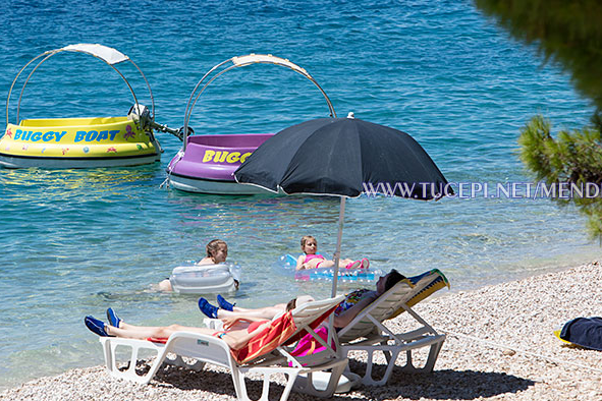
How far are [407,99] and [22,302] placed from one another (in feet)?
93.5

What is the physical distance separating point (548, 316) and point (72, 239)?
9737 mm

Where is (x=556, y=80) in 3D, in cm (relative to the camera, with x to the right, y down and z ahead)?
(765, -358, 5055)

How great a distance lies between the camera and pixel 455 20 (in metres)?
64.1

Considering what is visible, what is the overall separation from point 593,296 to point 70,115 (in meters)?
29.0

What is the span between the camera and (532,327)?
49.0ft

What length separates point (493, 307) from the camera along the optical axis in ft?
53.2

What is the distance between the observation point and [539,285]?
698 inches

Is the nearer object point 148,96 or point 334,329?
point 334,329

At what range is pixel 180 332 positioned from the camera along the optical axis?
11.9 metres

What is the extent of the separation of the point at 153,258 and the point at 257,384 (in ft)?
30.6

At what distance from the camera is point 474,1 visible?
5.34m

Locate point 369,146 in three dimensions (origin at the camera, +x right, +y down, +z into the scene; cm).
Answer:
(47, -38, 1160)

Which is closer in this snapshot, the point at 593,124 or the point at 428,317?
the point at 593,124

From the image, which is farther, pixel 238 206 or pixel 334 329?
pixel 238 206

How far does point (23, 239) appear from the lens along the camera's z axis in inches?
934

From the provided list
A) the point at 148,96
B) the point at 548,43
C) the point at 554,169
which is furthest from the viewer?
the point at 148,96

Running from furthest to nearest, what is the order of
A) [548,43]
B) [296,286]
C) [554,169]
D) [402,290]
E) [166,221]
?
[166,221] → [296,286] → [402,290] → [554,169] → [548,43]

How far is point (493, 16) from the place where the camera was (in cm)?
536

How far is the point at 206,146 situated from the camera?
2829 cm

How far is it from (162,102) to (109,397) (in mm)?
34598

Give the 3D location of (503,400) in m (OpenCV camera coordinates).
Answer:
(1.36, 1.34, 11.34)

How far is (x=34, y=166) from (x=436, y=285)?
19745mm
